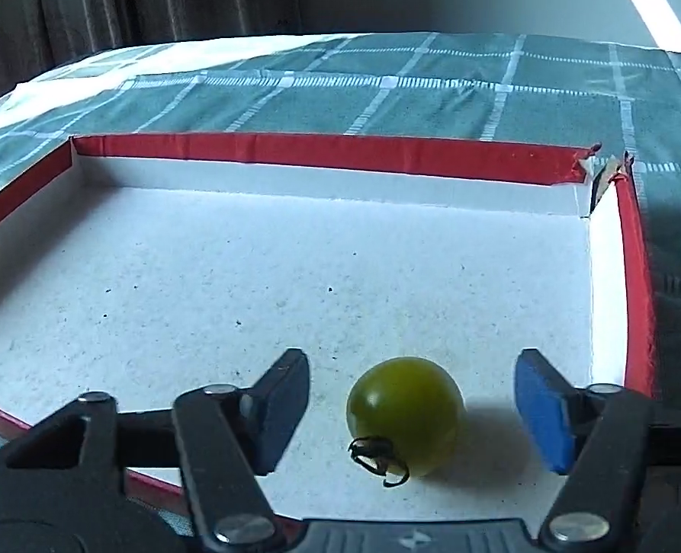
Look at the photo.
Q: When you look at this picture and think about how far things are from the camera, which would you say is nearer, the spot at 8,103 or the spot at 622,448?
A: The spot at 622,448
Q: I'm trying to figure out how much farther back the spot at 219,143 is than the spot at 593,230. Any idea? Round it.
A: Approximately 0.06 metres
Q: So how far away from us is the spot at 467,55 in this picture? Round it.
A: Approximately 0.47 metres
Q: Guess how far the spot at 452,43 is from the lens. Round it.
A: Approximately 0.51 metres
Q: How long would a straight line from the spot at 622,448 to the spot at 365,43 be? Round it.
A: Approximately 0.53 metres
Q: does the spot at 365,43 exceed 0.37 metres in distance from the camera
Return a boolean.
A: True
